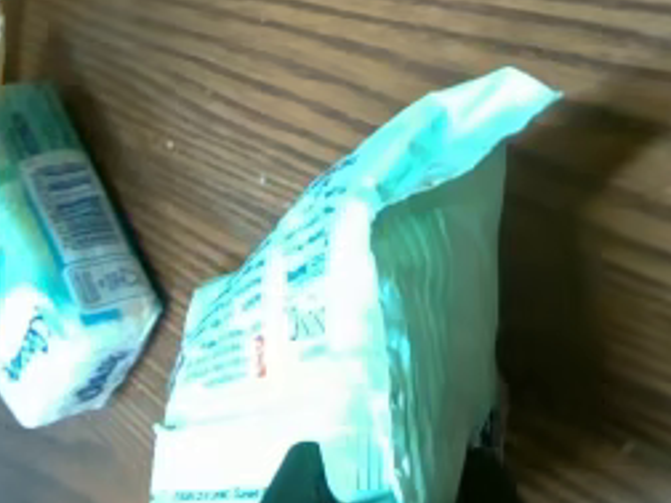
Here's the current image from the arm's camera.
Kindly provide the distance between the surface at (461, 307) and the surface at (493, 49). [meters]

0.047

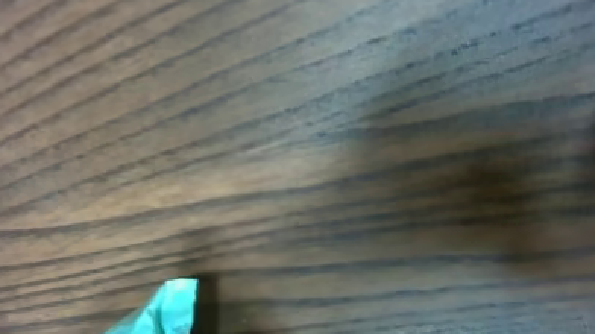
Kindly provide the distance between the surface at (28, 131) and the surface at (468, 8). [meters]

0.136

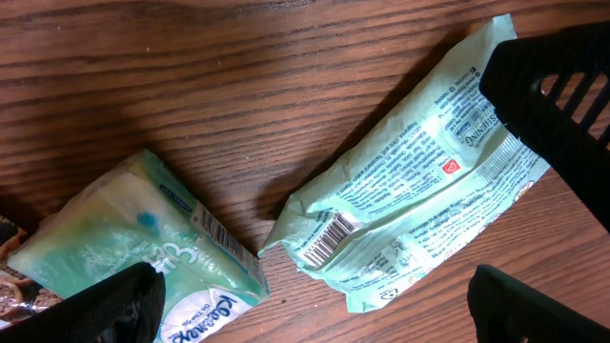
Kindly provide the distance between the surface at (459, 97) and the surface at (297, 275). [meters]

0.112

